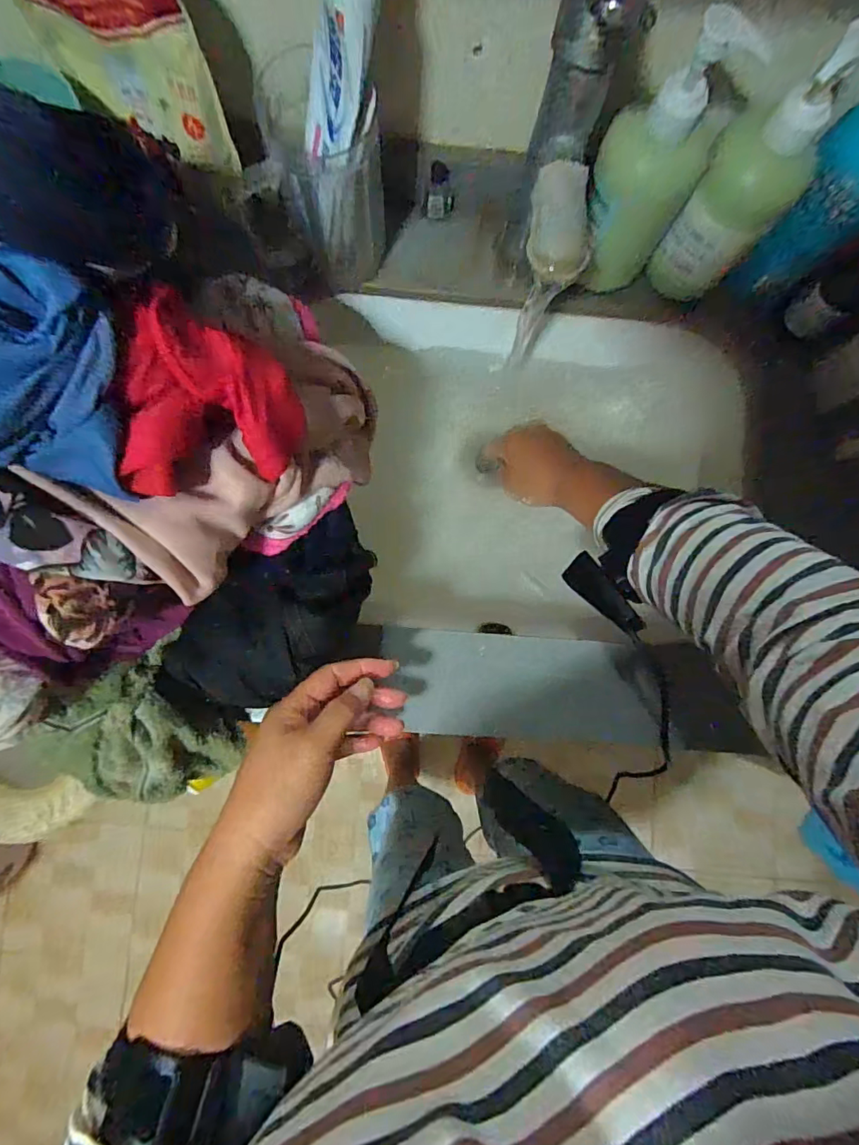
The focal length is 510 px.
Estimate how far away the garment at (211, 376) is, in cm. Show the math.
Edges: (166, 284), (166, 497)
Physical span ≈ 10.9 cm
Apparent span = 497 - 284 = 213 px
Distance = focal length * physical span / apparent span = 510 * 10.9 / 213 = 26.1 cm
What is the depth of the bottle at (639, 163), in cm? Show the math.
Edges: (707, 59), (584, 285)
Physical span ≈ 18.0 cm
Apparent span = sqrt((707 - 584)^2 + (285 - 59)^2) = 257 px
Distance = focal length * physical span / apparent span = 510 * 18.0 / 257 = 35.7 cm
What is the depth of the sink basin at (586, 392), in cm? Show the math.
Edges: (361, 492), (742, 492)
Physical span ≈ 37.9 cm
Apparent span = 742 - 361 = 381 px
Distance = focal length * physical span / apparent span = 510 * 37.9 / 381 = 50.7 cm
